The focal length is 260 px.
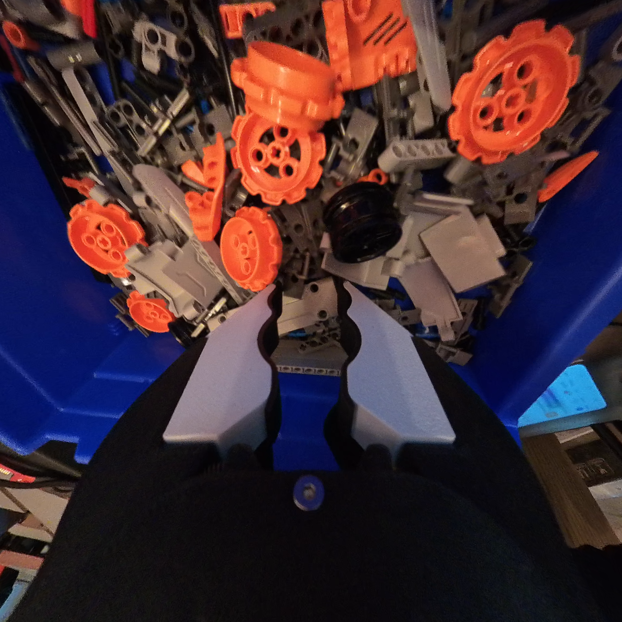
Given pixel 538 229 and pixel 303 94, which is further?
pixel 538 229

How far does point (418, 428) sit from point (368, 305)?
2.23 inches

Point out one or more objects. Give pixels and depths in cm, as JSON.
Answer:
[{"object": "blue bin", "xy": [50, 303], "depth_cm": 15.1}, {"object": "black wheel hub", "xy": [363, 225], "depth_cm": 10.6}]

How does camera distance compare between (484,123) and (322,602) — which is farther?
(484,123)

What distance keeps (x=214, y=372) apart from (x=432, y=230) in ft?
0.401

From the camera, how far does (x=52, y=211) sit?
0.145 m

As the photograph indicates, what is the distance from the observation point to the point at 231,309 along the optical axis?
0.167 m

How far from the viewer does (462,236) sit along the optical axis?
0.131 meters

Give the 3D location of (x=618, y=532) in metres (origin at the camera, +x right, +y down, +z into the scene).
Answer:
(1.453, 1.047, 1.234)

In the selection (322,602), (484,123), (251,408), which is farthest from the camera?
(484,123)

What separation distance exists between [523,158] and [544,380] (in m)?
0.112

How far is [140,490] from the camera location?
0.174 ft

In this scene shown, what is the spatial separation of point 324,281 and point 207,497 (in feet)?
0.375

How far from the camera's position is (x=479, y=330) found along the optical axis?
17.5 cm

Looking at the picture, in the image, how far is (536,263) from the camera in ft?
0.445

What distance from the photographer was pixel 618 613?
0.188m

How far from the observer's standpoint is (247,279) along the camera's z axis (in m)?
0.128

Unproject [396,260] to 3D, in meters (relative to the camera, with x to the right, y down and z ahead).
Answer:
(0.045, -0.027, 0.138)
